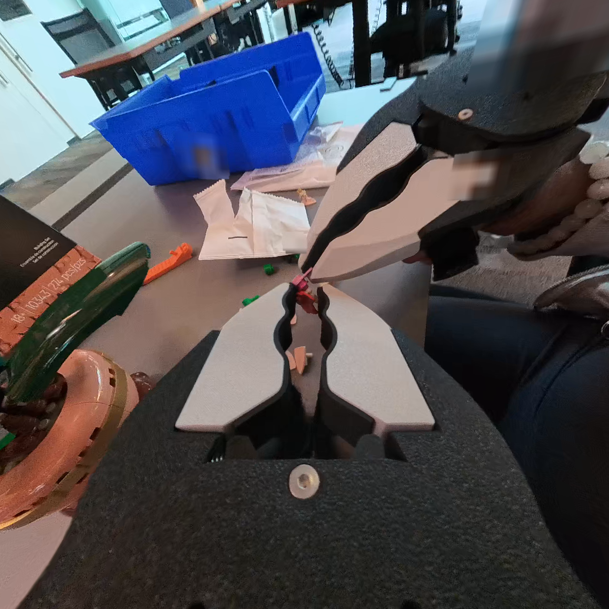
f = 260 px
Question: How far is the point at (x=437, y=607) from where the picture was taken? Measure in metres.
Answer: 0.036 m.

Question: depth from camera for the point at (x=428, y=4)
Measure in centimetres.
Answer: 156.1 cm.

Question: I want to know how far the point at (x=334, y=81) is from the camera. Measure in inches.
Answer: 103.9 in.

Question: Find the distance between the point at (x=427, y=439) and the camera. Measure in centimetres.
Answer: 6.0 cm.

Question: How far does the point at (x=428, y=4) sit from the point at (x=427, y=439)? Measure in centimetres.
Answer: 250.2 cm.

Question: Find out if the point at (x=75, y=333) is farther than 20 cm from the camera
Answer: No.

